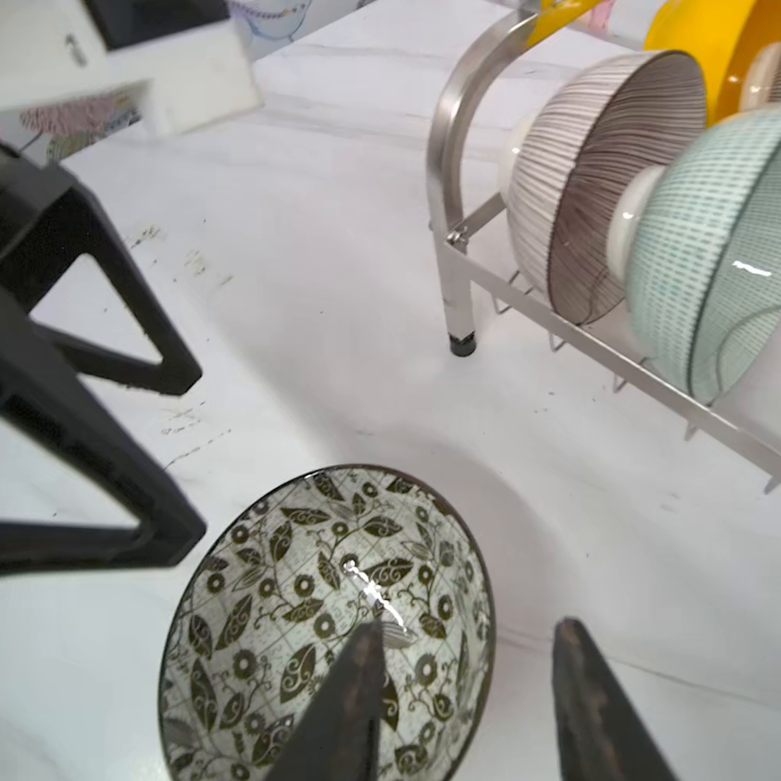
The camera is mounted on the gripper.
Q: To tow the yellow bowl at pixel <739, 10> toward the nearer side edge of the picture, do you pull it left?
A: no
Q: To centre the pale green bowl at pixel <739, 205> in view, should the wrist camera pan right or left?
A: right
